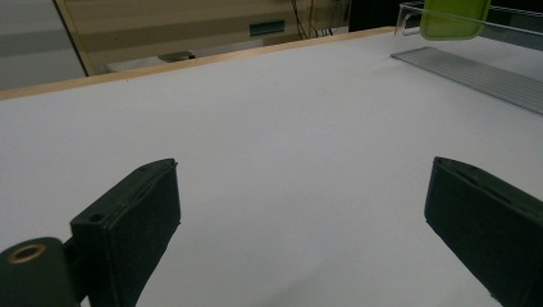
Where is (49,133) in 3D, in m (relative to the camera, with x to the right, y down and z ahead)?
(-0.215, -0.019, 0.266)

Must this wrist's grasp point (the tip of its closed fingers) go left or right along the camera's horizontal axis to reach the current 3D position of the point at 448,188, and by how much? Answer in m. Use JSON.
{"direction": "right", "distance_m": 0.044}

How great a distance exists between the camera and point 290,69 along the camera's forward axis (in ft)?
1.28

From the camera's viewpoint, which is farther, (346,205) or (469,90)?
(469,90)

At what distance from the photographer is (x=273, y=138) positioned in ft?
0.84

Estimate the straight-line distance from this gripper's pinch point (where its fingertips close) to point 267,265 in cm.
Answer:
7.2

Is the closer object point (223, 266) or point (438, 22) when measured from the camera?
point (223, 266)

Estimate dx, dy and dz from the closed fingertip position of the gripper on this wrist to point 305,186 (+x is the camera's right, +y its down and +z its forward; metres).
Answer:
(0.015, 0.017, 0.093)

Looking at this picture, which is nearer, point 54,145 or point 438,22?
point 54,145

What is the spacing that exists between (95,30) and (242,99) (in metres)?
1.21

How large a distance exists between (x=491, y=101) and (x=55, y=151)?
44.5cm

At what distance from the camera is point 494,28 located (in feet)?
0.99

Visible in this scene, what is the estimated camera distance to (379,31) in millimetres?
607

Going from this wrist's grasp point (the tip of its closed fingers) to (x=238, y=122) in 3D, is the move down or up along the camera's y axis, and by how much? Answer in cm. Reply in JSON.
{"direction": "up", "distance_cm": 3.9}

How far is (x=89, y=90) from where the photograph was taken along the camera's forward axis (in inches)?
13.48

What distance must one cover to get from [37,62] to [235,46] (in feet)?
2.85

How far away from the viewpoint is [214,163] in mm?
229

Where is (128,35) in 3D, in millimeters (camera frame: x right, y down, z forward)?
(-643, -533, 1240)

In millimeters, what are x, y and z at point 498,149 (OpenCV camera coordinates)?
(197, -4, 240)

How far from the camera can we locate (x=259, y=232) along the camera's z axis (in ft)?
0.57

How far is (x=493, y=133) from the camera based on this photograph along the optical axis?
25.8 cm

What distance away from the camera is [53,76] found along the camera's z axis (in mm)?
1167

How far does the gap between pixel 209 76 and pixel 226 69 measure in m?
0.03

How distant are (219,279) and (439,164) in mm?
122

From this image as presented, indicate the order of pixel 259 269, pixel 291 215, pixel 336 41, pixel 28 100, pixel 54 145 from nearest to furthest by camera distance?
pixel 259 269, pixel 291 215, pixel 54 145, pixel 28 100, pixel 336 41

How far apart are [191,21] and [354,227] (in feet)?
4.63

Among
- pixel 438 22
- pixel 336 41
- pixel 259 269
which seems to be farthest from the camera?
pixel 336 41
